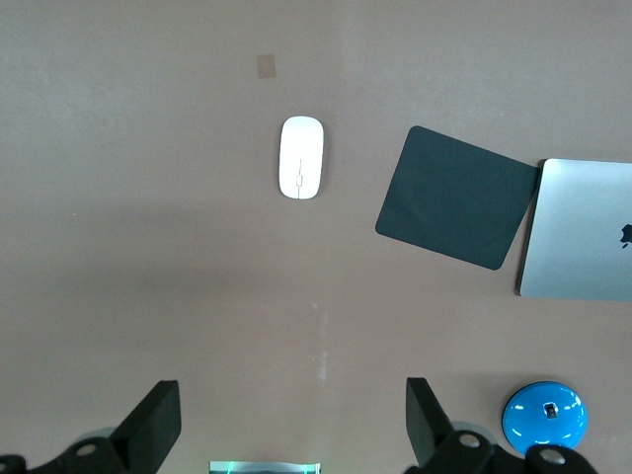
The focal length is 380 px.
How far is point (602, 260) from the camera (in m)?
0.578
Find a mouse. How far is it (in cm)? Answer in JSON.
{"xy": [299, 157], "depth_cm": 52.3}
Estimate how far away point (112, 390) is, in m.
0.625
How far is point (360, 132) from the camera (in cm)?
53.4
